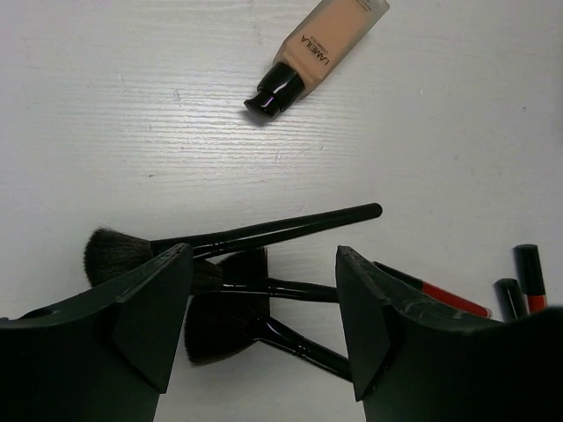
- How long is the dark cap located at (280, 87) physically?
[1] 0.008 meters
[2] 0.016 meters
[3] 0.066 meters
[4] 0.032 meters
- [4] 0.032 meters
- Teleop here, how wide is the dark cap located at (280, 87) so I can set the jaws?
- 0.022 meters
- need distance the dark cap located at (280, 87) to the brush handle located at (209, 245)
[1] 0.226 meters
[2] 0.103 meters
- [2] 0.103 meters
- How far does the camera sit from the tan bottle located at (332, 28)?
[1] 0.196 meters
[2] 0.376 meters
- [1] 0.196 meters
